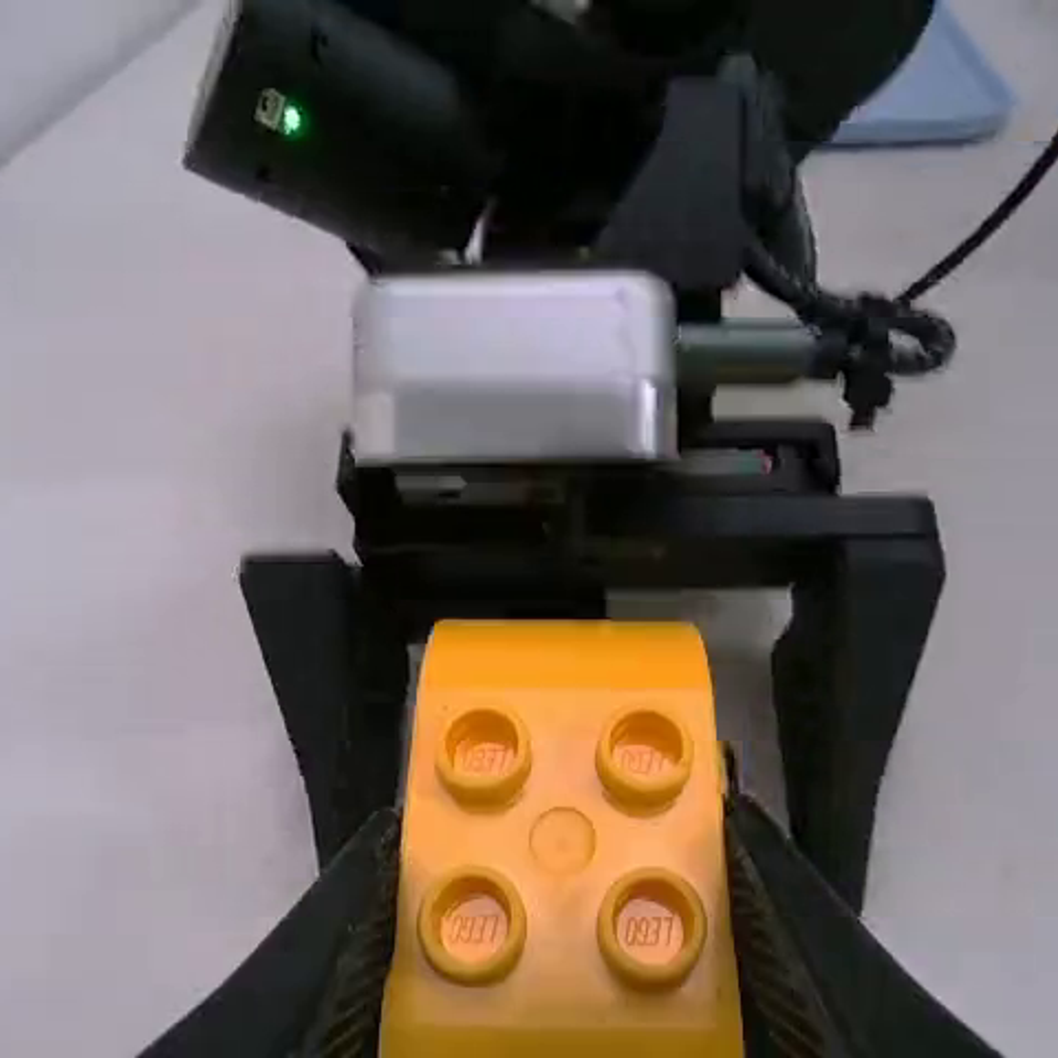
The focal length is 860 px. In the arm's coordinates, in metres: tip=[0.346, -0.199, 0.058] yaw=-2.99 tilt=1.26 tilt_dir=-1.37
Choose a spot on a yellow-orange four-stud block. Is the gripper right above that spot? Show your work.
Yellow-orange four-stud block: pixel (563, 970)
Where the gripper would land: (563, 849)
Error right in the picture ≈ 0.002 m
Error up in the picture ≈ -0.016 m
Picture right, in the arm's axes = (cos(yaw), sin(yaw)) = (cos(-2.99), sin(-2.99)) = (-0.989, -0.151)
Picture up, in the arm's axes = (-sin(yaw), cos(yaw)) = (0.151, -0.989)
Move = error right × picture right + error up × picture up = 0.002 × (-0.989, -0.151) + (-0.016) × (0.151, -0.989) = (-0.004, 0.016) m
Target = tip + move = (0.346, -0.199) + (-0.004, 0.016) = (0.342, -0.183) m
Length of the move = √((-0.004)² + 0.016²) = 0.016 m
Lined up (within 0.02 m)? 0.016 < 0.02, so yes
